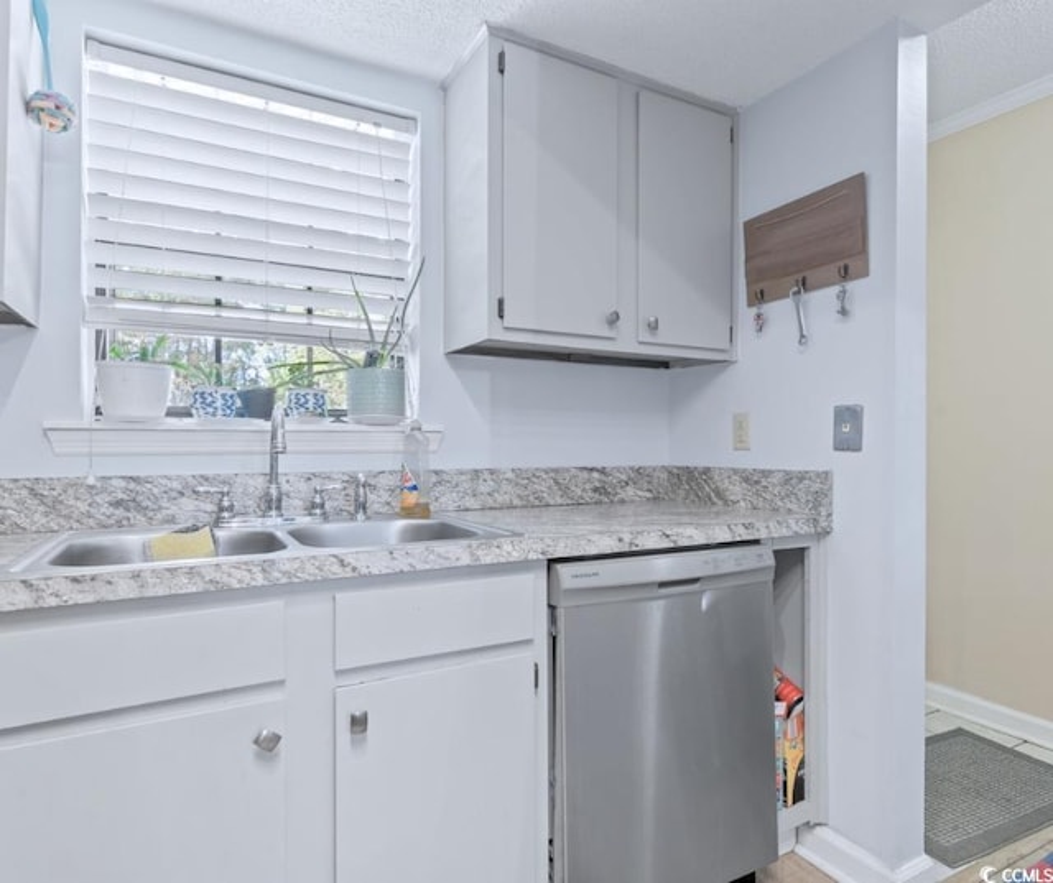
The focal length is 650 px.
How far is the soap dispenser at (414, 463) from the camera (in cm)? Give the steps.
Endpoints: (414, 420), (414, 517)
Physical size: about 29.5 cm
Size in pixels = 517 - 420 = 97 px
Depth = focal length * physical size / size in pixels = 650 * 29.5 / 97 = 197.7 cm
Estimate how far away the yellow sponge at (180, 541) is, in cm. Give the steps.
Endpoints: (146, 548), (215, 540)
Physical size: about 15.6 cm
Size in pixels = sqrt((215 - 146)^2 + (548 - 540)^2) = 69 px
Depth = focal length * physical size / size in pixels = 650 * 15.6 / 69 = 147.0 cm
